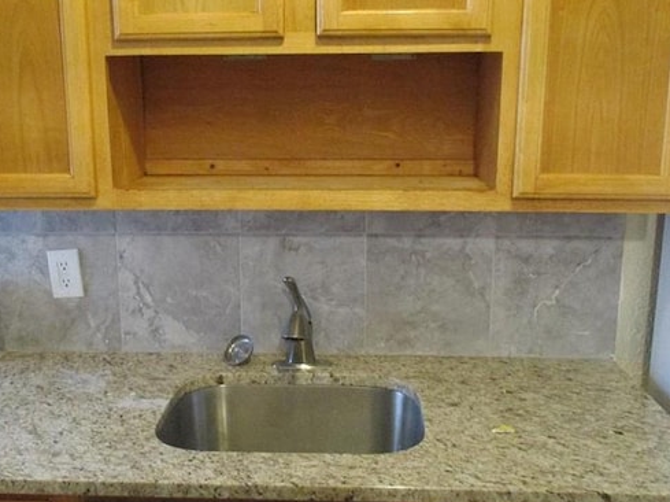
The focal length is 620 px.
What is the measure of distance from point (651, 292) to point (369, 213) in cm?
75

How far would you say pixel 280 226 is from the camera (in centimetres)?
160

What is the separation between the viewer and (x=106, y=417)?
1.29m

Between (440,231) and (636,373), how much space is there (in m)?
0.64

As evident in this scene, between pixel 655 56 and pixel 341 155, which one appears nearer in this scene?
pixel 655 56

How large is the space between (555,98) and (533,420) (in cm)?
66

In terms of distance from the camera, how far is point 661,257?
160 centimetres

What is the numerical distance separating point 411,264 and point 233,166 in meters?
0.52

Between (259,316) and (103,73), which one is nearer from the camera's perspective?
(103,73)

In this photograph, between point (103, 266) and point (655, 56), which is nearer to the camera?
point (655, 56)

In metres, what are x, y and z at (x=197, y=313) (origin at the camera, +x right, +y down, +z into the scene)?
(-0.37, 0.17, 1.64)

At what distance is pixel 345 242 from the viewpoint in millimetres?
1611

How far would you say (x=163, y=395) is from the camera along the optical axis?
1410 millimetres

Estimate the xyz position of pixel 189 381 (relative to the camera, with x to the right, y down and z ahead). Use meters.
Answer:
(-0.35, 0.32, 1.49)

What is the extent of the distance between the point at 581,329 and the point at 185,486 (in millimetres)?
1094

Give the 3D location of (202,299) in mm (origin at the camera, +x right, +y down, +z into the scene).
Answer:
(-353, 129, 1631)

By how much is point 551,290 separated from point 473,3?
77 cm

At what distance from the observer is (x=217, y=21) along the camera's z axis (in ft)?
3.97

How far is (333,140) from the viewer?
159cm

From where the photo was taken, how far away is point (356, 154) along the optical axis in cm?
159

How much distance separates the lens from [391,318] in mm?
1643
